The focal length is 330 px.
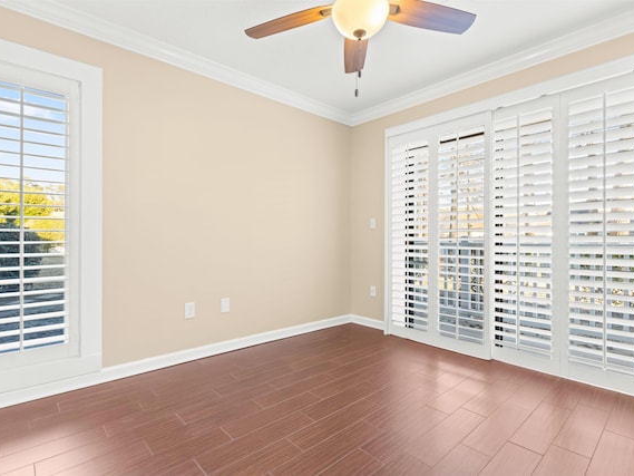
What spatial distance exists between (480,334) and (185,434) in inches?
100

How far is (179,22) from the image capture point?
2511mm

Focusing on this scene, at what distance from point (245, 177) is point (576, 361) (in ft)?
10.7

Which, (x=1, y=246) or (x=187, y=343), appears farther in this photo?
(x=187, y=343)

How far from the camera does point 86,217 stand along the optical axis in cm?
251

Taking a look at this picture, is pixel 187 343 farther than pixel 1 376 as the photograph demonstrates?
Yes

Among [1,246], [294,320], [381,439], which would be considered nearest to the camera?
[381,439]

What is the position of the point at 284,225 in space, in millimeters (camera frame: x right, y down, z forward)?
(-358, -137, 3748)

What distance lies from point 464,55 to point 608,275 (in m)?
2.09

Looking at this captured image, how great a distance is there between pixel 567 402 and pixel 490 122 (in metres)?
2.34

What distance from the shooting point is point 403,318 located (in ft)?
12.2

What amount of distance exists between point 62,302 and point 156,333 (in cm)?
71

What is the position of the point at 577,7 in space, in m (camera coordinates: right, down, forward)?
(1.78, -1.57, 2.22)

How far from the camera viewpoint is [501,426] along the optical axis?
1938 millimetres

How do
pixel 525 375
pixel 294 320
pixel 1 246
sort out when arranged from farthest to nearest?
pixel 294 320 → pixel 525 375 → pixel 1 246

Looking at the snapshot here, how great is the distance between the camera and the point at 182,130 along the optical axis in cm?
298

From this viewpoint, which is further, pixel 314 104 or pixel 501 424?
pixel 314 104

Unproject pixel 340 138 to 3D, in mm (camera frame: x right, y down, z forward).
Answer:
(309, -1292, 4340)

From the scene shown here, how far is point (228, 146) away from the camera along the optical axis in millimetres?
3284

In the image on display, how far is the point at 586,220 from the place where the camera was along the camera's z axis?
2.44m

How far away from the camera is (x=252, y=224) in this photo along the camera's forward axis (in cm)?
347

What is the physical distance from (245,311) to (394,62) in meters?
2.76

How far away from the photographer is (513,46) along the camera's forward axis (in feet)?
8.85
